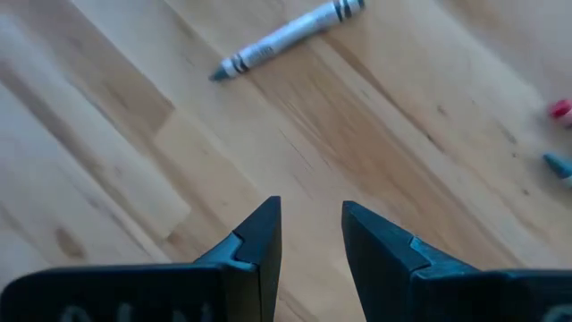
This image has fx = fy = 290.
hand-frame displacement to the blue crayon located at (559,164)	110 mm to the right, then 9 mm up, then 25 mm forward
